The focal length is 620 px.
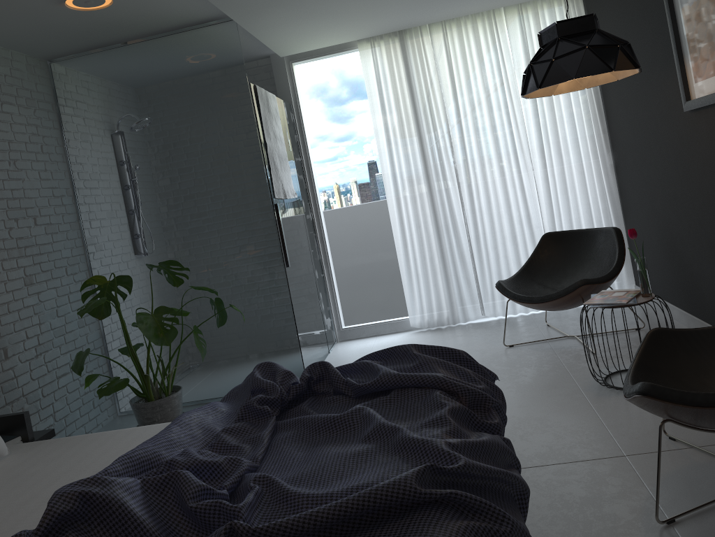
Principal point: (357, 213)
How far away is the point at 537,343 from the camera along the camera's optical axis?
4211mm

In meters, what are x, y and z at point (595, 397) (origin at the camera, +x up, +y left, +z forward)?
(-0.93, -1.20, 3.10)

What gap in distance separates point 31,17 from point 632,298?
3613 mm

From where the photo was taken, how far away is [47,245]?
13.0 ft

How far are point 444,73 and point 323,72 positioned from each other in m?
1.04

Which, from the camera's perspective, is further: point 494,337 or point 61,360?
point 494,337

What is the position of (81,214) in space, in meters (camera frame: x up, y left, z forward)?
(-0.01, 1.95, 4.35)

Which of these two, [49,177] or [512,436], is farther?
[49,177]

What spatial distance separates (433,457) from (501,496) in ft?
0.67

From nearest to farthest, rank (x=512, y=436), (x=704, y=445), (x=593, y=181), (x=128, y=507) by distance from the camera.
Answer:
(x=128, y=507), (x=704, y=445), (x=512, y=436), (x=593, y=181)

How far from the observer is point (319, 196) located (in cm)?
540

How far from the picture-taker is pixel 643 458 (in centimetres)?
242

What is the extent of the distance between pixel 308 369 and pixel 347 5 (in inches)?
107

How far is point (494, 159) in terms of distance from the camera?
201 inches

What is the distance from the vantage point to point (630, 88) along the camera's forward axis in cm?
423

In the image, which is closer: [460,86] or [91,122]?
[91,122]

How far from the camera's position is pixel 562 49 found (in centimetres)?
301

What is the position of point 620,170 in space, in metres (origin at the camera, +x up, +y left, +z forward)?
(0.34, -2.05, 4.80)

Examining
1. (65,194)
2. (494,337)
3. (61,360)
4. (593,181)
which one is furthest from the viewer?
(593,181)

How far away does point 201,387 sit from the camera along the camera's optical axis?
169 inches

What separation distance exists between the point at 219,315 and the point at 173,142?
123cm

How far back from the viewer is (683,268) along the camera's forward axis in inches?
152

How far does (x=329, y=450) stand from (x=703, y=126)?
2635 millimetres
